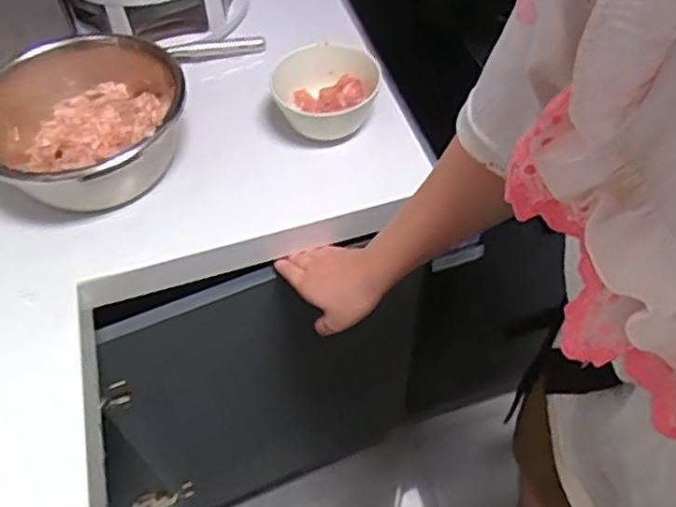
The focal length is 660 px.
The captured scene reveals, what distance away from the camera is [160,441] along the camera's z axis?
92.6 centimetres

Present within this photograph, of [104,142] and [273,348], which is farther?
[273,348]

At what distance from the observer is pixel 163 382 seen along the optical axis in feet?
2.663

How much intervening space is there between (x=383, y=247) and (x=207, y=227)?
248 mm

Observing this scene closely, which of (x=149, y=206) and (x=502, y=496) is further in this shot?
(x=502, y=496)

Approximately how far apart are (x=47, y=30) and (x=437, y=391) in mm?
859

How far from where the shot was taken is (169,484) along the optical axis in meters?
1.039

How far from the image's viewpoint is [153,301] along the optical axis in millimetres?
724

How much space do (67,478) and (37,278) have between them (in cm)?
21.1

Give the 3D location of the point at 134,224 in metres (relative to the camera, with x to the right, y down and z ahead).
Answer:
(-0.222, -0.031, 0.717)

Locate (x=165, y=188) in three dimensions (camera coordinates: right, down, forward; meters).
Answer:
(-0.194, -0.073, 0.741)

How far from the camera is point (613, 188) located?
10.96 inches

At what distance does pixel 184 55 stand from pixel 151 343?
39.1 cm

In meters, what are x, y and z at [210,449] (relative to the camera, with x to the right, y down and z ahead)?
(-0.194, 0.298, 1.007)

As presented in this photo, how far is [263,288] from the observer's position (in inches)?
29.73

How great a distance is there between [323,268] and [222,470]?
541mm

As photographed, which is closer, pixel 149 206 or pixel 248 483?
pixel 149 206

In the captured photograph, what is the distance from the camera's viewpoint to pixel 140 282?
2.284 ft

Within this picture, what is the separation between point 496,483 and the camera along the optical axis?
1.263m

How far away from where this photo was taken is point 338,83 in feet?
2.546

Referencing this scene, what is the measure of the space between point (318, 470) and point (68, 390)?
2.671 ft

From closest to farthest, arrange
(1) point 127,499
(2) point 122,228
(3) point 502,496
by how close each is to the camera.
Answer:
(2) point 122,228 → (1) point 127,499 → (3) point 502,496

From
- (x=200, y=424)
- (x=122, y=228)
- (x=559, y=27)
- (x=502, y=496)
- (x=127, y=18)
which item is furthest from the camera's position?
(x=502, y=496)
